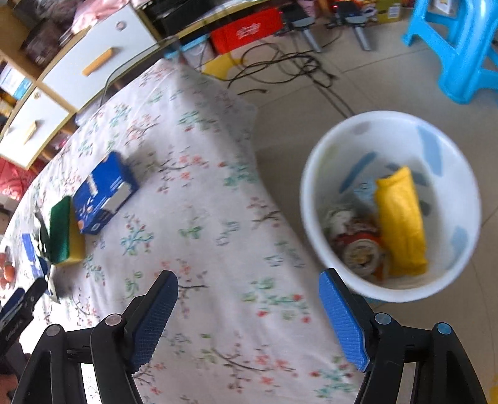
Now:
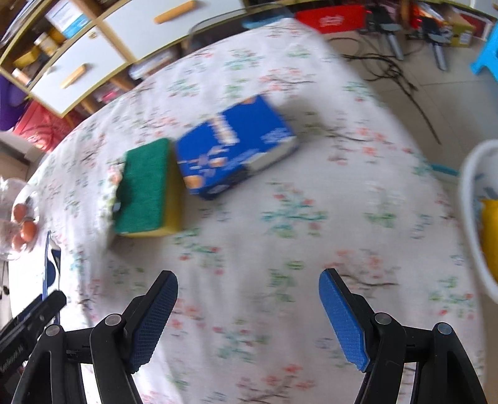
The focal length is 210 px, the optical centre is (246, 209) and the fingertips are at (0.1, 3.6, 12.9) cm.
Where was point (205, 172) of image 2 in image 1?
[84, 217]
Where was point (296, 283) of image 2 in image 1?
[139, 287]
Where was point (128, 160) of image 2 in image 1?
[52, 214]
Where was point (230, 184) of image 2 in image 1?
[101, 222]
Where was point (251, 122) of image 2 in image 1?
[105, 176]
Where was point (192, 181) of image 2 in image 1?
[80, 224]
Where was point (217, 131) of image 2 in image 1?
[90, 187]
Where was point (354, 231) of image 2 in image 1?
[171, 245]
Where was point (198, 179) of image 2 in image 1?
[81, 222]
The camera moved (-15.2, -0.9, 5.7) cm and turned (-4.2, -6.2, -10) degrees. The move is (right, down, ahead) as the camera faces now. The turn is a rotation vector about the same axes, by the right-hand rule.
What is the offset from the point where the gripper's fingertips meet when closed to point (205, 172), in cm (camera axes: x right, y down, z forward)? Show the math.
Same point in image 1: (84, 217)
Lens distortion: too large to triangulate
Depth by eye ~ 17.5 cm
Right of the camera = (x - centre x) * depth / focal length = (205 - 246) * 17.5 / 210 = -3.4 cm
Down from the camera = (y - centre y) * depth / focal length = (172 - 209) * 17.5 / 210 = -3.1 cm
From the fingertips = (right, down, depth) - fingertips = (-3.4, -3.1, 17.5) - (0.1, 3.6, 12.9) = (-3.5, -6.7, 4.6) cm
Between the fingers? no
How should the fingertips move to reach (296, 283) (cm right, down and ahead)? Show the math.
Same point in image 1: (139, 287)
Lens distortion: too large to triangulate
Depth by eye ~ 16.1 cm
Right of the camera ~ 4.1 cm
Down from the camera ~ 6.1 cm
From the fingertips = (right, down, depth) - fingertips = (4.1, 6.1, 16.1) - (0.1, 3.6, 12.9) = (4.0, 2.5, 3.2) cm
Between the fingers? no
